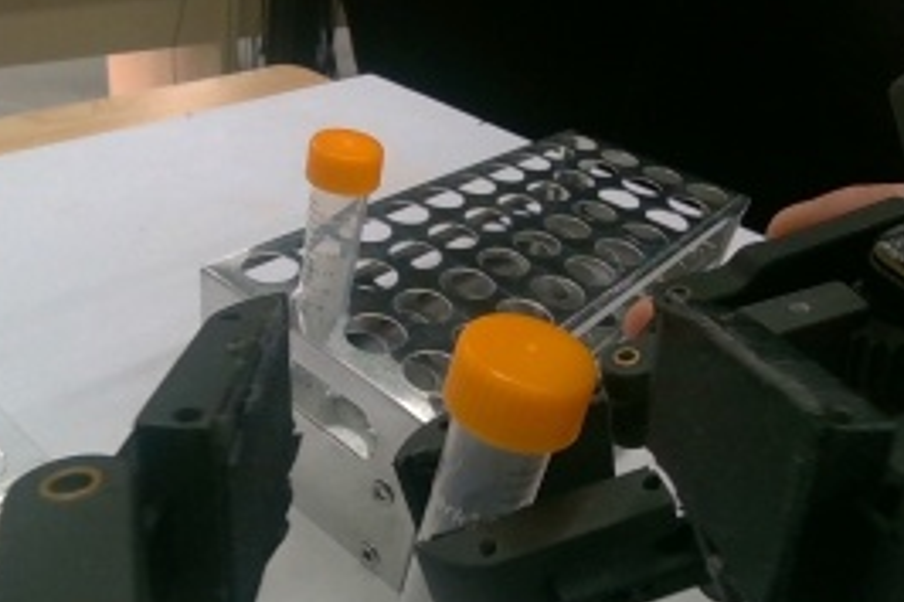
Q: In a depth image where larger numbers mean farther from the camera, which would have the smaller value, the test tube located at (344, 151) or the orange cap located at (521, 382)? Format: JSON
A: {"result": "the orange cap"}
Q: If motion from the orange cap located at (521, 382)'s position to the test tube's position continued one more equal step, would it end up to the right or left of the test tube? Format: JSON
A: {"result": "left"}
Q: If the test tube and the orange cap located at (521, 382) traded places, would the test tube end up to the left or right of the orange cap located at (521, 382)? Format: JSON
A: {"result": "right"}
Q: A helper must lay a rope straight from the camera to one object. Which requires the longest rope, the test tube or the orange cap located at (521, 382)? Format: JSON
A: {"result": "the test tube"}
